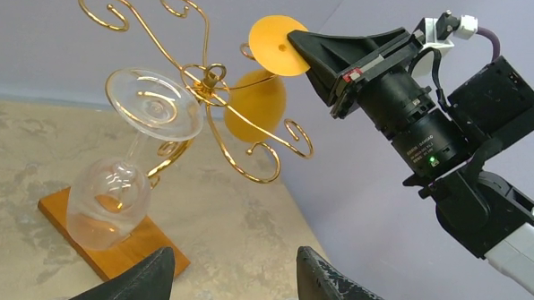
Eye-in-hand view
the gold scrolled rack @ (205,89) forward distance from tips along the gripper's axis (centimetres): 22.5
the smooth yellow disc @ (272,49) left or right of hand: right
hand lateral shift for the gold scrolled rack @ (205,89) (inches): left by 1.5
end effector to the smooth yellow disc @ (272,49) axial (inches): 10.9
